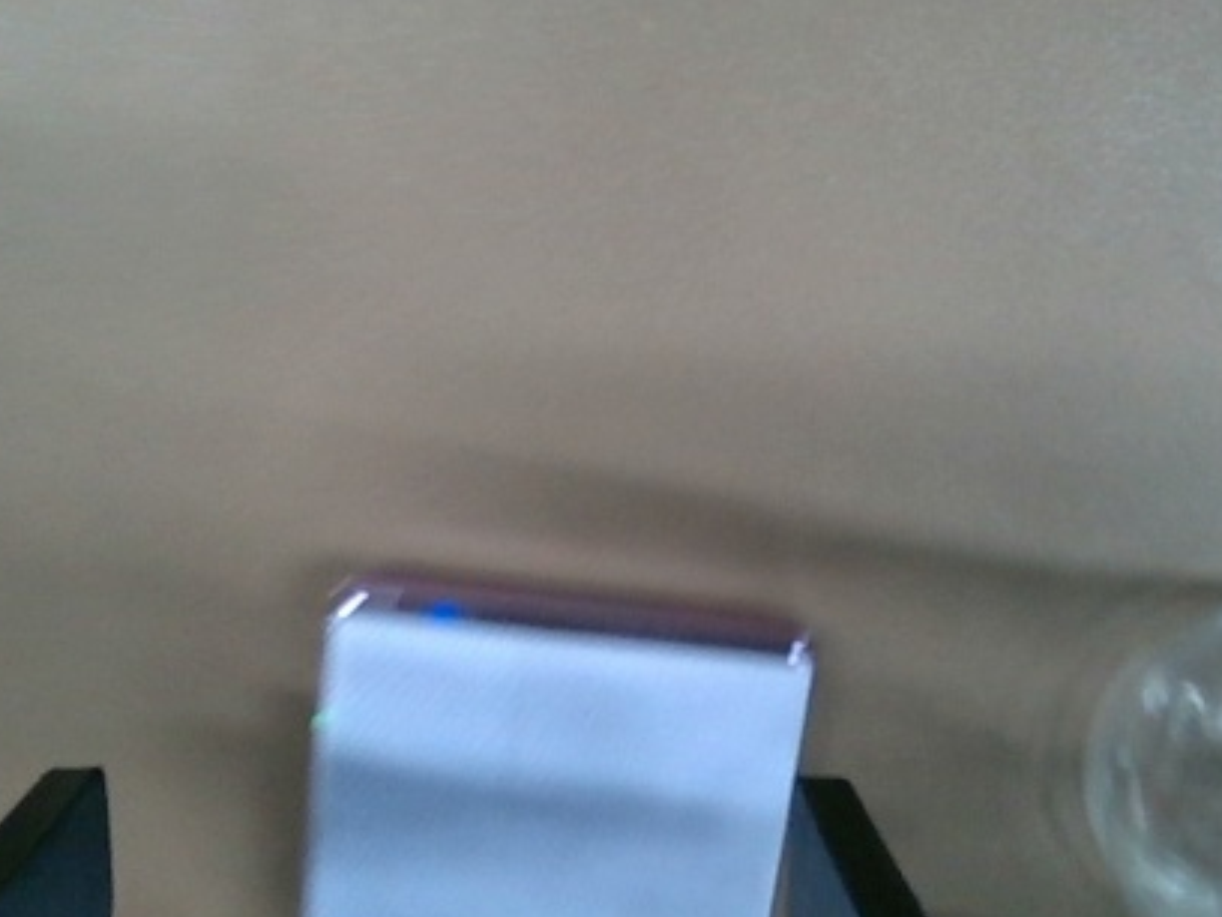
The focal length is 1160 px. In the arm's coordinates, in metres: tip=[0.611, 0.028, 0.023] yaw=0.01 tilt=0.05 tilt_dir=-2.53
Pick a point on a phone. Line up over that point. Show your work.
Phone: at (552, 768)
Where the gripper would land: (472, 745)
Gap right in the image ≈ 0.012 m
Gap up in the image ≈ -0.004 m
Image right, in the arm's axes = (cos(yaw), sin(yaw)) = (cos(0.01), sin(0.01)) = (1.000, 0.010)
Image up, in the arm's axes = (-sin(yaw), cos(yaw)) = (-0.010, 1.000)
Move = gap right × image right + gap up × image up = 0.012 × (1.000, 0.010) + (-0.004) × (-0.010, 1.000) = (0.012, -0.004) m
Target = tip + move = (0.611, 0.028) + (0.012, -0.004) = (0.623, 0.024) m
Distance to move = √(0.012² + (-0.004)²) = 0.013 m
Already lined up (within 0.02 m)? 0.013 < 0.02, so yes
